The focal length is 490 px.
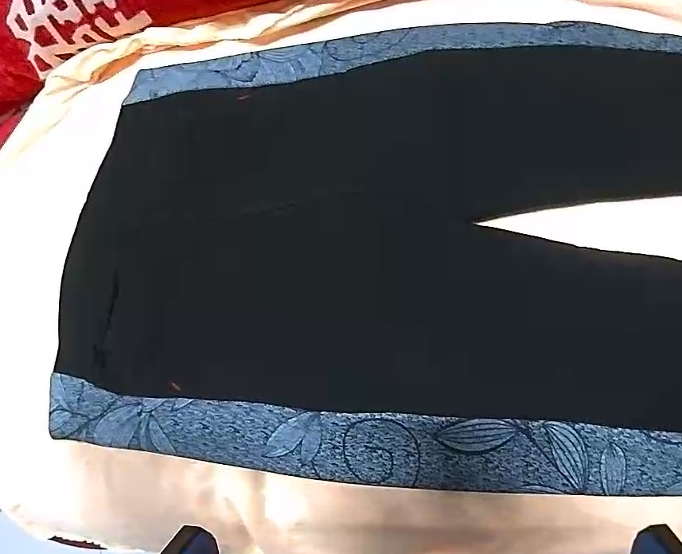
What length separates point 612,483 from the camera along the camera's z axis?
25.0cm

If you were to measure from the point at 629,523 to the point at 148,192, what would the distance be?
46.5 centimetres

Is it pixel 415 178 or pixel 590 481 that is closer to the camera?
pixel 590 481

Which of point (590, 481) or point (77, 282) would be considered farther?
point (77, 282)

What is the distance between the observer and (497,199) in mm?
327

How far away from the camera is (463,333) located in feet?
0.99

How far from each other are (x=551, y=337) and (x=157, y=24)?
0.51 meters

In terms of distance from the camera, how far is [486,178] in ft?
1.10

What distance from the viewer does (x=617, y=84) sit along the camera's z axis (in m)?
0.33

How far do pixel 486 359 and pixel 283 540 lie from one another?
0.21 m

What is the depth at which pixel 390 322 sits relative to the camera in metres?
0.32

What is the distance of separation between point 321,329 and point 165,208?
18.5 centimetres

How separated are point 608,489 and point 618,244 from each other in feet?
0.54

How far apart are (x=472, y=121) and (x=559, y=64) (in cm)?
9.7

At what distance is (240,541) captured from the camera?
355 millimetres

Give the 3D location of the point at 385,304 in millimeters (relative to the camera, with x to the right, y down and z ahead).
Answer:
(29, 18, 323)

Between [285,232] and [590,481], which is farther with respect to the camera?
[285,232]

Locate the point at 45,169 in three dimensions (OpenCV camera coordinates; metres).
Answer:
(-0.346, -0.143, 0.493)

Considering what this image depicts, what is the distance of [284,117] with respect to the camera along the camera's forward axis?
0.41 meters

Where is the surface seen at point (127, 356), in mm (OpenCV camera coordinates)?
(-173, 55, 366)

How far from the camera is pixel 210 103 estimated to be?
446 mm
